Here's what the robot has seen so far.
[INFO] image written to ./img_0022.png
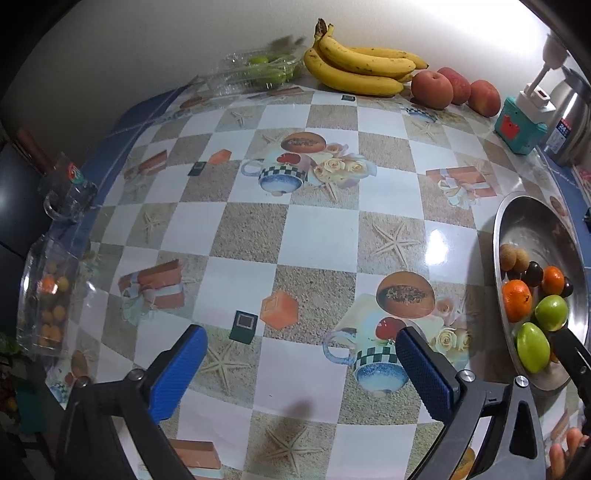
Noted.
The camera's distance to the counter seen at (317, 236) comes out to 199 mm.
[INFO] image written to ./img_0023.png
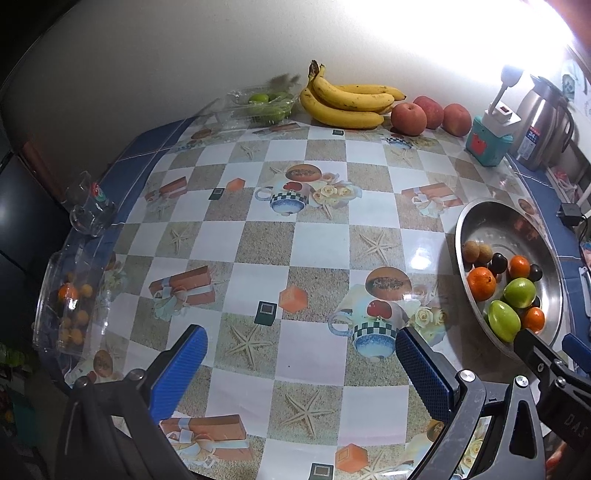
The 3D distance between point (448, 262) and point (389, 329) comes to 118 mm.
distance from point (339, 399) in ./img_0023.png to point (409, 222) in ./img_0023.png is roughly 226 mm
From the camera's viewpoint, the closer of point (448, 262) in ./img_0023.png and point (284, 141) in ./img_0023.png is point (448, 262) in ./img_0023.png.
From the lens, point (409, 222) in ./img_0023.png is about 269 mm away.
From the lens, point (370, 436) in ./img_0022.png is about 131 mm away.
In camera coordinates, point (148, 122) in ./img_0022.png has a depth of 340 mm.
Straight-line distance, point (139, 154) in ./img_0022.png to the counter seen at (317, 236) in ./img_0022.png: 340 mm.
